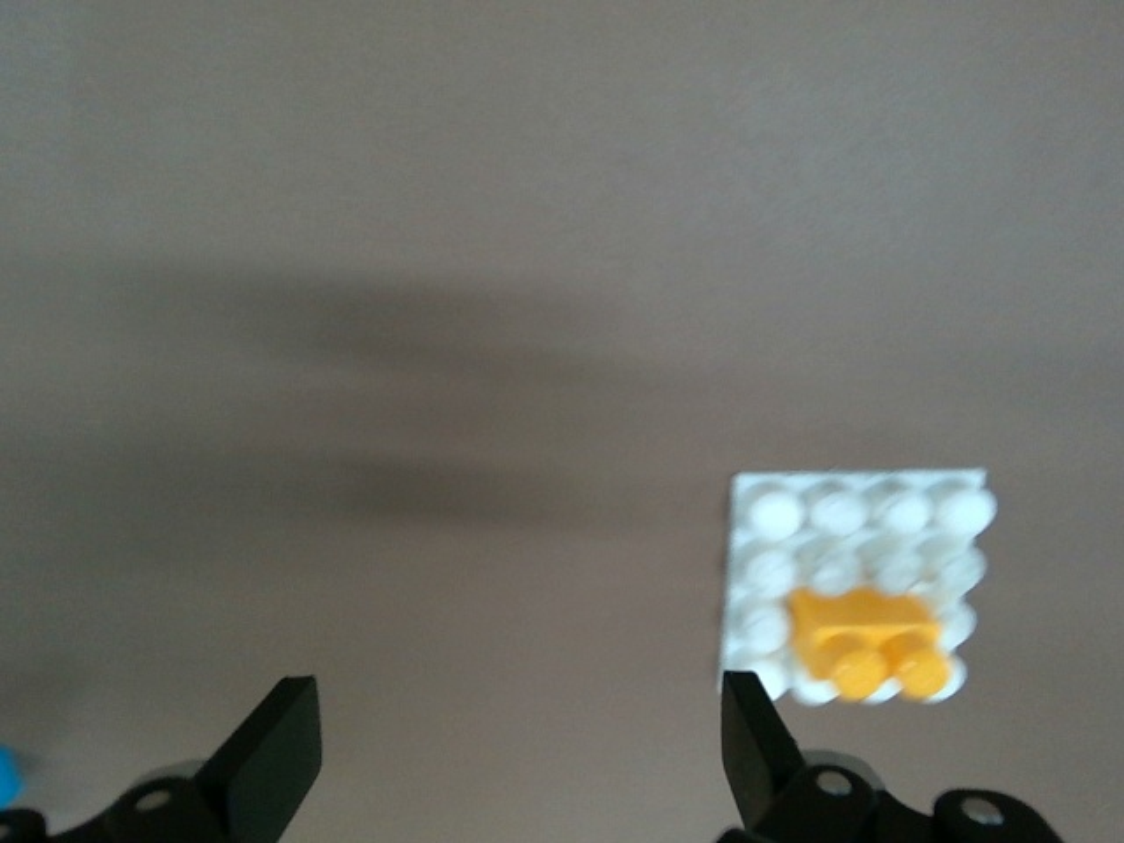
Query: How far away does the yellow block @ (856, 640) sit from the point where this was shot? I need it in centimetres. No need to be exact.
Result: 32
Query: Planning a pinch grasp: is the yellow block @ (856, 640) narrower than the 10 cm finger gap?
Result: yes
